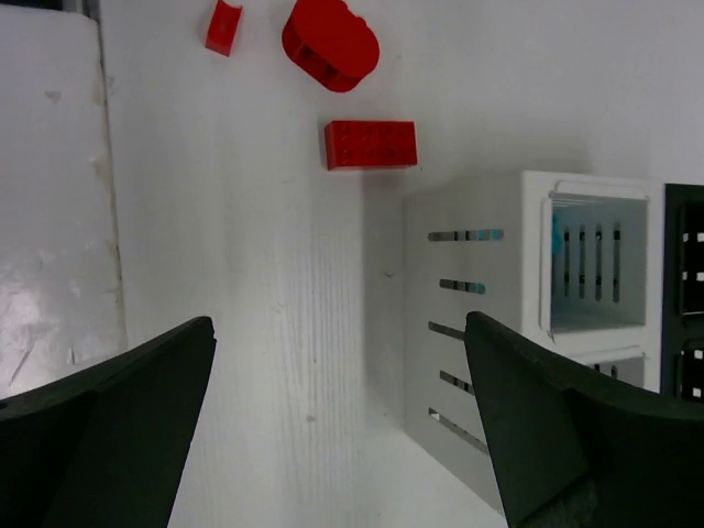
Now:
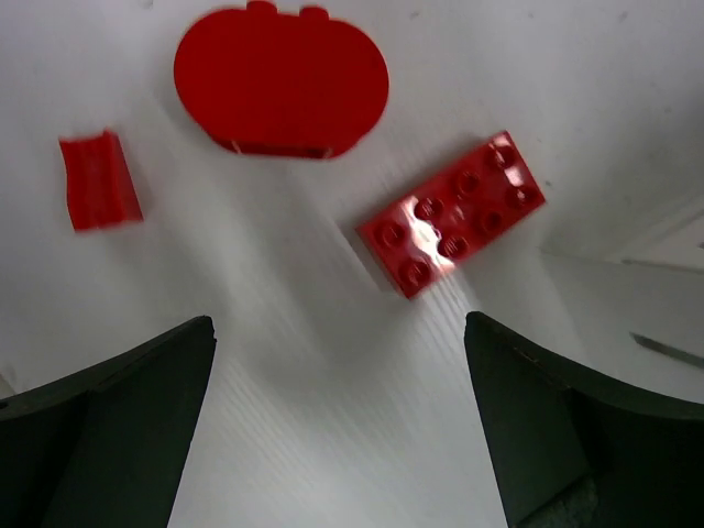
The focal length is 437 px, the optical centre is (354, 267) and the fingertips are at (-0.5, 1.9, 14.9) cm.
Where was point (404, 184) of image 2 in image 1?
[357, 119]
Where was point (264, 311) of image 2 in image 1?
[259, 139]
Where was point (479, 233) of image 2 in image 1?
[381, 154]
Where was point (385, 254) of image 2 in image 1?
[336, 137]
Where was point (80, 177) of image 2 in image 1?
[218, 20]
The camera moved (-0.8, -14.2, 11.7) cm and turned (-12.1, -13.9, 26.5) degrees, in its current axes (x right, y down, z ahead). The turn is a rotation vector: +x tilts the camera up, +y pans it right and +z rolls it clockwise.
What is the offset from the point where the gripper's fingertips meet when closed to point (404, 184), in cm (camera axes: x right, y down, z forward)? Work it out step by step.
Same point in image 1: (357, 119)
Lens distortion: small
Corrected for the turn = (357, 119) rotated by (12.1, 13.9, -26.5) degrees = (369, -2)
Parallax in y = -2 - 184 = -186 px
Pixels from centre = -2 - 267 = -269 px
Depth = (focal length * move down - pixels from centre * move ahead) / parallax = (437 * (-14.2) - (-269) * 11.7) / (-186) = (-6205.4 - (-3147.3)) / (-186) = -3058.1 / (-186) = 16.4 cm
Right of the camera = (x - centre x) * depth / focal length = (404 - 354) * 16.4 / 437 = 1.9 cm
Down from the camera = (y - centre y) * depth / focal length = (184 - 267) * 16.4 / 437 = -3.1 cm
From the fingertips = (right, down, depth) - fingertips = (1.9, -3.1, 16.4) - (-0.5, 1.9, 14.9) = (2.4, -5.0, 1.5) cm
Would closing now pinch that exact spot? no
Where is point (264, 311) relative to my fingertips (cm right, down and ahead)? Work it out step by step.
Same point in image 1: (259, 139)
Lens distortion: small
Corrected for the turn = (259, 139) rotated by (12.1, 13.9, -26.5) degrees = (290, 77)
Parallax in y = 77 - 311 = -234 px
Pixels from centre = 77 - 267 = -190 px
Depth = (focal length * move down - pixels from centre * move ahead) / parallax = (437 * (-14.2) - (-190) * 11.7) / (-234) = (-6205.4 - (-2223)) / (-234) = -3982.4 / (-234) = 17.0 cm
Right of the camera = (x - centre x) * depth / focal length = (264 - 354) * 17.0 / 437 = -3.5 cm
Down from the camera = (y - centre y) * depth / focal length = (311 - 267) * 17.0 / 437 = 1.7 cm
From the fingertips = (right, down, depth) - fingertips = (-3.5, 1.7, 17.0) - (-0.5, 1.9, 14.9) = (-3.0, -0.2, 2.1) cm
Would closing now pinch that exact spot? no
